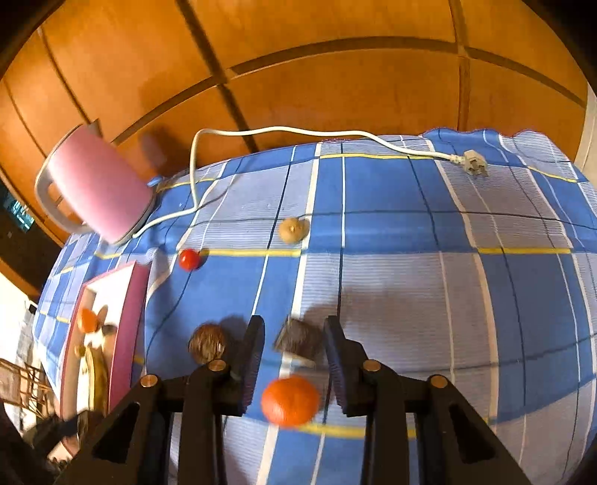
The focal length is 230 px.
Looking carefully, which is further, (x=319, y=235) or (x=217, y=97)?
(x=217, y=97)

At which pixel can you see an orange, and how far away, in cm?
(290, 400), 12.3 cm

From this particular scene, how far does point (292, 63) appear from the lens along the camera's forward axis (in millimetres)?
246

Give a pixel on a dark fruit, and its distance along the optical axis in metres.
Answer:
(207, 342), 0.172 metres

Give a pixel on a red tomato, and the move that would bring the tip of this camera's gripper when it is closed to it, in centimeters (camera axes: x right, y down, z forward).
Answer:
[188,258], offset (-11.9, -3.9, 11.0)

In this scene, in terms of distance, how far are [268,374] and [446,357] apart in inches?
5.55

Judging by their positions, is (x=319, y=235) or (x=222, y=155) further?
(x=222, y=155)

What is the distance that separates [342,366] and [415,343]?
0.102m

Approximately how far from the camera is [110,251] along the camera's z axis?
361 mm

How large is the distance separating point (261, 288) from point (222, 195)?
0.581ft

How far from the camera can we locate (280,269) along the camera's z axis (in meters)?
0.222

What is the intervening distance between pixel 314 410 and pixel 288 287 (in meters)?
0.112

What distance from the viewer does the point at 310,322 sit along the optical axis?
0.604 ft

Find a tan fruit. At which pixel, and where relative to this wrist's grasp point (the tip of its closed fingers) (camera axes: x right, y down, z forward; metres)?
(292, 230), offset (-0.003, -0.067, 0.094)

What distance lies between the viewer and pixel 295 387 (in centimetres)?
13.0

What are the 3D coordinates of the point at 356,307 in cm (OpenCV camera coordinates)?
(5.1, 3.8, 18.0)

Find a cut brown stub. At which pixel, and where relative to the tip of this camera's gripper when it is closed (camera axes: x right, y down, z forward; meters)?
(299, 338), offset (0.002, 0.015, 0.018)

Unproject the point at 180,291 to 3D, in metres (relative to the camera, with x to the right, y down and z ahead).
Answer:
(-0.130, 0.035, 0.240)

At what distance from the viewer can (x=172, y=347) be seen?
0.187 metres

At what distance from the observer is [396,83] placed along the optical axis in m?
0.240

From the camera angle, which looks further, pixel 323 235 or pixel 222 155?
pixel 222 155

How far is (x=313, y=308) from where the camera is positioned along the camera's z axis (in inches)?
7.49
